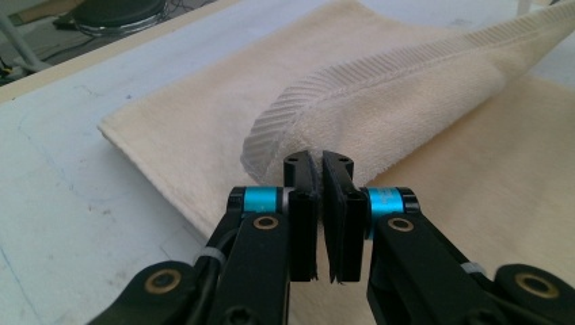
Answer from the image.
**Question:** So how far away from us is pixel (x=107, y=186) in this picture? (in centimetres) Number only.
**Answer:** 23.0

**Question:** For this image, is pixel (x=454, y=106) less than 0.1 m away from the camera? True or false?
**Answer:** False.

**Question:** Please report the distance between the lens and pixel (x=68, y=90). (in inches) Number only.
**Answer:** 12.5

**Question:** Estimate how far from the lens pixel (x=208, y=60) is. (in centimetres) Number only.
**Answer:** 35.0

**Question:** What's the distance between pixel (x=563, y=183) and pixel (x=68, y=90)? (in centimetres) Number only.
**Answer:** 46.9

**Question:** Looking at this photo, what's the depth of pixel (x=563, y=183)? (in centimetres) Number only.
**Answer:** 22.4

